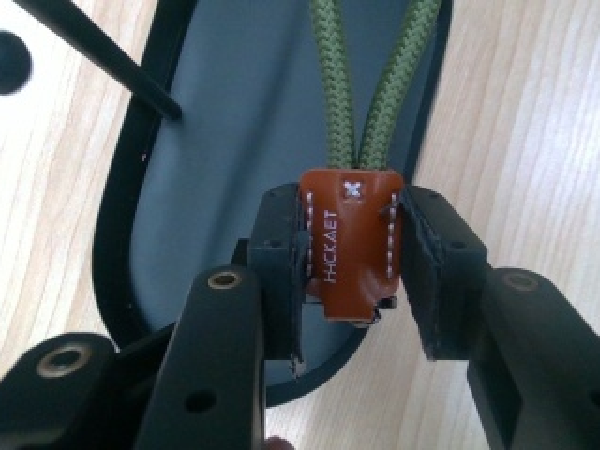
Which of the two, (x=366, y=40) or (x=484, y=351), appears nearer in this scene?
(x=484, y=351)

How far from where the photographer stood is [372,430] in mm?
236

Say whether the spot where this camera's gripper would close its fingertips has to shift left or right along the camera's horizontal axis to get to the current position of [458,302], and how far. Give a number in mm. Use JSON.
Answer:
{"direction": "right", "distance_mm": 20}

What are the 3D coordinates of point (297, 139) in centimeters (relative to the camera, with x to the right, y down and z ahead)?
(-0.1, -5.0, 24.1)

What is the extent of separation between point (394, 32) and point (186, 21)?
124 mm

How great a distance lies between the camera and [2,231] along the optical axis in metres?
0.253

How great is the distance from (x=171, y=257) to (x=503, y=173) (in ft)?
0.664

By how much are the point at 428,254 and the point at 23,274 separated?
0.257 meters

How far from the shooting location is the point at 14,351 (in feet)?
0.823

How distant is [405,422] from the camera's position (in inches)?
9.22

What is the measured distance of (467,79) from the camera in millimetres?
236

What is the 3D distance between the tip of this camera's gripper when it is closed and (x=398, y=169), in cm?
13.9

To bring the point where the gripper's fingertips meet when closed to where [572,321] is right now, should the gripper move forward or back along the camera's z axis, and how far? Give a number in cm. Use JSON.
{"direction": "back", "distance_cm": 4.4}

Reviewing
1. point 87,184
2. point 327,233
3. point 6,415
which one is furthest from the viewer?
point 87,184

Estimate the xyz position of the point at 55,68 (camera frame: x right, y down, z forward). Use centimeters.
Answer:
(-14.6, -9.4, 25.2)

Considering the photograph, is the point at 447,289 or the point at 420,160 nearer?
the point at 447,289

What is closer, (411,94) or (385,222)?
(385,222)

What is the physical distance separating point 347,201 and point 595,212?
8.35 inches

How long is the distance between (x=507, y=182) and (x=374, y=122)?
17.0 cm

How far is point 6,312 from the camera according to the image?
25.2 cm

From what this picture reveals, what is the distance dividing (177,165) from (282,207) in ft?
0.554

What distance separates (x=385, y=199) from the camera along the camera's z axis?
0.095 meters

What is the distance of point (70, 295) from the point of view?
0.818ft

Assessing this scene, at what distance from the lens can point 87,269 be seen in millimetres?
249

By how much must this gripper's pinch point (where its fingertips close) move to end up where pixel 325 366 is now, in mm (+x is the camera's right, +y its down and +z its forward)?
(3, 80, 110)

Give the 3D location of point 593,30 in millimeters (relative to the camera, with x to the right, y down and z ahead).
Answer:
(176, -116, 231)

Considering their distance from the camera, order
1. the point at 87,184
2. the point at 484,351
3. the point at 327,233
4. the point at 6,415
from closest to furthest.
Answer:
the point at 6,415, the point at 484,351, the point at 327,233, the point at 87,184
